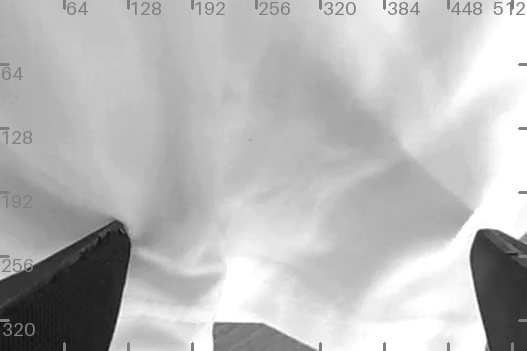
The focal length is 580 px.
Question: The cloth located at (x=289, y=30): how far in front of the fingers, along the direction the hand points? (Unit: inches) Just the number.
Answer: 0.9

